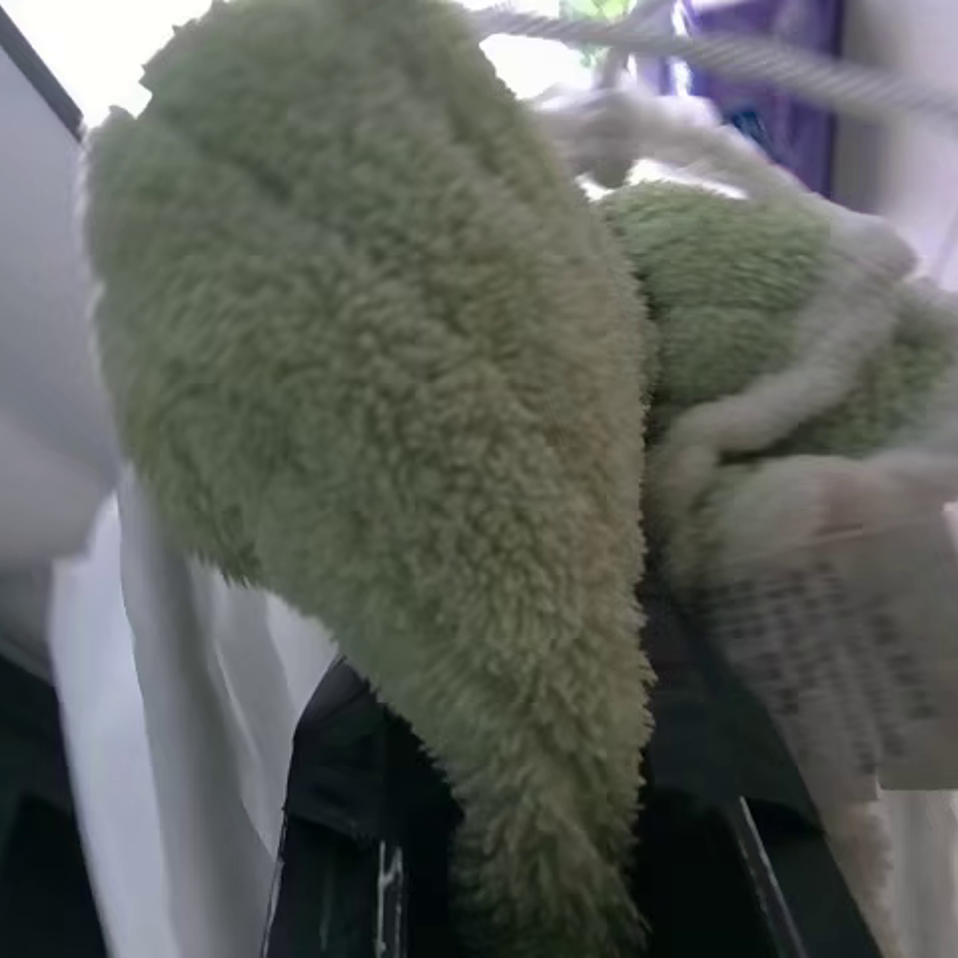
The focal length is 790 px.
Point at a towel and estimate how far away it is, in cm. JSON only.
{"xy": [372, 318], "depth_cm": 5.7}
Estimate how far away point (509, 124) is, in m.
0.062
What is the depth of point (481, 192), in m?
0.061
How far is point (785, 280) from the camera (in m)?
0.092
